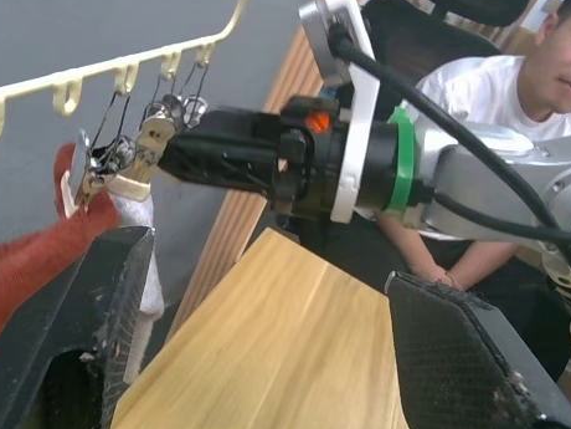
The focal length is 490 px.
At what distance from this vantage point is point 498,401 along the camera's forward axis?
0.068m

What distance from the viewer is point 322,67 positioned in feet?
0.799

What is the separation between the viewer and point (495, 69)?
3.221ft

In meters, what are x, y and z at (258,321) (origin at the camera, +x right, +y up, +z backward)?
(-0.028, -0.112, -0.507)

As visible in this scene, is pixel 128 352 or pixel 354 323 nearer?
pixel 128 352

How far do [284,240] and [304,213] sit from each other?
0.382 metres

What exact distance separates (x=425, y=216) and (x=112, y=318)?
22.8cm

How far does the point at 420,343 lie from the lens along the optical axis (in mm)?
90

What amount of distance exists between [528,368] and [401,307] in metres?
0.032

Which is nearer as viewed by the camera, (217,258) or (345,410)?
(345,410)

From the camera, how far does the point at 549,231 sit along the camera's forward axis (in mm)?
234

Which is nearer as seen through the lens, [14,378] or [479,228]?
[14,378]

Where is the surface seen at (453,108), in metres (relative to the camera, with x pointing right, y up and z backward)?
(0.319, 0.200, -0.978)

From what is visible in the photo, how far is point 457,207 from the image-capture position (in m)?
0.251

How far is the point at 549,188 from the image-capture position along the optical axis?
240mm

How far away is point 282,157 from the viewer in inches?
9.78

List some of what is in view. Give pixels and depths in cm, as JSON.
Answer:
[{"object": "person", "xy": [520, 69], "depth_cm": 96.9}]
